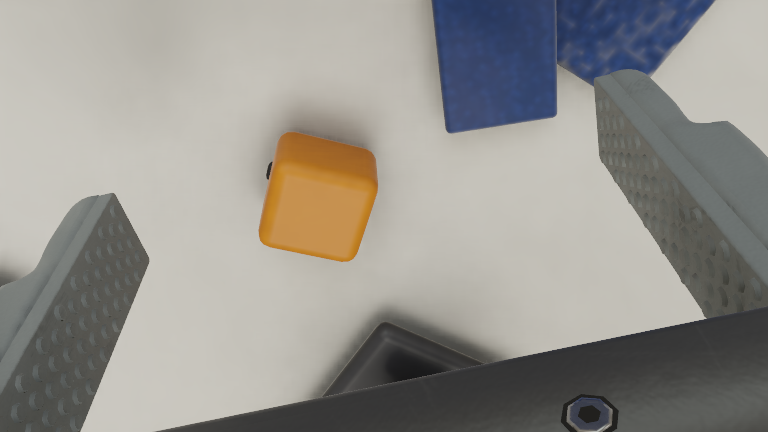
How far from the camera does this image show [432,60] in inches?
7.06

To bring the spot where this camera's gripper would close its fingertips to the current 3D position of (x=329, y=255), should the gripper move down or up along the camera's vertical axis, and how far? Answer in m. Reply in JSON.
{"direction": "down", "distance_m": 0.020}

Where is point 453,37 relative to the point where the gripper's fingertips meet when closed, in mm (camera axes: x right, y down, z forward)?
(23, -34, 15)

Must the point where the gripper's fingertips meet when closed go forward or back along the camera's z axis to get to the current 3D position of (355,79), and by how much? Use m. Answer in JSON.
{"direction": "forward", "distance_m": 0.029}

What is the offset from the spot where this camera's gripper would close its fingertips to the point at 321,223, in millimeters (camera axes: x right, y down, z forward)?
(-11, 11, 27)

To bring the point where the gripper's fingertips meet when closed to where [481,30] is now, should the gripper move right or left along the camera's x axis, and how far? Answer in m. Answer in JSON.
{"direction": "right", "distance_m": 0.030}

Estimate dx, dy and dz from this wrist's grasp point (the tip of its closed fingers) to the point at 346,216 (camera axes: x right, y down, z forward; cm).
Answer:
(-0.4, 1.0, 2.6)

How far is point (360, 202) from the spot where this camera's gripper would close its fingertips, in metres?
0.03

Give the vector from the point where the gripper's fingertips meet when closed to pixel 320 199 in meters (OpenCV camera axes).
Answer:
(-0.010, 0.005, 0.023)

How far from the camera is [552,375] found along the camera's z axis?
63 mm

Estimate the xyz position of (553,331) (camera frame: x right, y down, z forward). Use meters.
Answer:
(0.058, 0.040, 0.234)

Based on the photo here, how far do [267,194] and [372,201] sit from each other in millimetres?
27

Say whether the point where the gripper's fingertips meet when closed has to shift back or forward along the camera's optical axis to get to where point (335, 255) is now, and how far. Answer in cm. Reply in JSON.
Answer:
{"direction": "forward", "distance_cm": 3.3}

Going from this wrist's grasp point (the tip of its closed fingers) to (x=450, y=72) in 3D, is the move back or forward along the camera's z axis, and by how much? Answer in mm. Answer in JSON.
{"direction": "forward", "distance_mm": 20}

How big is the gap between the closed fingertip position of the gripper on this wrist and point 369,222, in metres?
0.06

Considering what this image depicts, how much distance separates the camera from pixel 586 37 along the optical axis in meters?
0.17

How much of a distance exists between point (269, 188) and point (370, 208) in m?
0.03

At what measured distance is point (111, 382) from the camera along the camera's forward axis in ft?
0.78

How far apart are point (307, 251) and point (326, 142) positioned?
3.0 cm

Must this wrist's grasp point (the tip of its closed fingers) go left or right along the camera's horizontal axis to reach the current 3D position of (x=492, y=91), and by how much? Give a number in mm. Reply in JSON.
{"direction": "right", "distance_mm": 34}
